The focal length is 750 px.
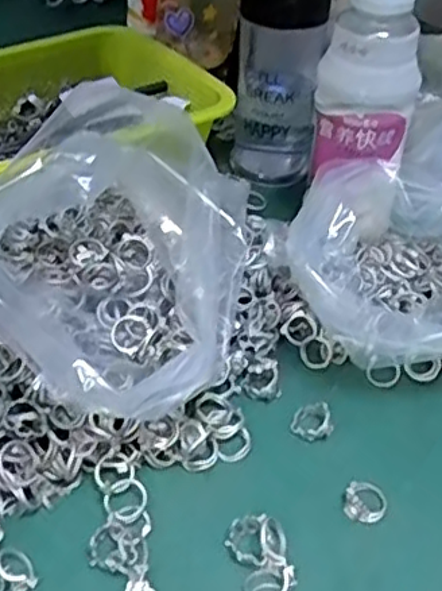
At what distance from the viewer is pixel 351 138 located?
0.50m

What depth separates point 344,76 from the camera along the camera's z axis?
1.562 feet

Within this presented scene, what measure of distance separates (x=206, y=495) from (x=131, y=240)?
14.5 cm

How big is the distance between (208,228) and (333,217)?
7.9 cm

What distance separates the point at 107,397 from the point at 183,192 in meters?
0.15

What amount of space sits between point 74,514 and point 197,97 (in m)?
0.35

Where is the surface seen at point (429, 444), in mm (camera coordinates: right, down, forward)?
(117, 83, 437)

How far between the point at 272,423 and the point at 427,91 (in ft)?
1.47

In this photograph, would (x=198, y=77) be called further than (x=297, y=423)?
Yes

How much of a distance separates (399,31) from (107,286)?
242 millimetres

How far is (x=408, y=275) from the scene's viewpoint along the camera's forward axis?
51.0 centimetres

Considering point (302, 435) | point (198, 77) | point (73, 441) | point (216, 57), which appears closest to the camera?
point (73, 441)

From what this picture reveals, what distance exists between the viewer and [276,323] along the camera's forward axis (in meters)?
0.49

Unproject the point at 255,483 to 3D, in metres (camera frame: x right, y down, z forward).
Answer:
(0.018, 0.100, 0.414)

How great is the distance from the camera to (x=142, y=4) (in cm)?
79.1

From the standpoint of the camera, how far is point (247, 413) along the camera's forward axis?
17.46 inches

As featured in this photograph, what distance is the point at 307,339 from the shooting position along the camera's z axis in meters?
0.48

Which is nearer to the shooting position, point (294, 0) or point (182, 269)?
point (182, 269)

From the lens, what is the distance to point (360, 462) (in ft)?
1.39

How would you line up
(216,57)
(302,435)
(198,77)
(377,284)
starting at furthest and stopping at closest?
(216,57)
(198,77)
(377,284)
(302,435)

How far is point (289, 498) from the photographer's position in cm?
40.6

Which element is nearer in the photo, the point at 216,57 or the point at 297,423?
the point at 297,423

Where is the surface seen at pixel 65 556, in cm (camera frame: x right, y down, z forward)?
(-7.7, 12.8, 38.1)
